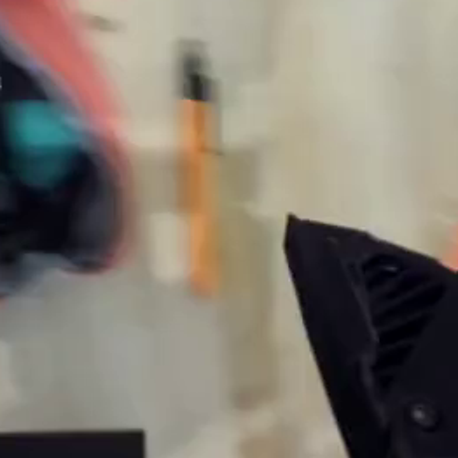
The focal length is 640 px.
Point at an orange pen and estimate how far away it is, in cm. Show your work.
Position in the image: (200, 145)
Edges: (195, 47), (202, 294)
Size in pixels = sqrt((202 - 195)**2 + (294 - 47)**2) = 247 px
Actual size ~ 14.0 cm
Distance from the camera = focal length * actual size / size in pixels = 640 * 14.0 / 247 = 36.3 cm
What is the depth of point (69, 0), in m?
0.340
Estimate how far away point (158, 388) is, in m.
0.375
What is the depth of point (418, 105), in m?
0.378
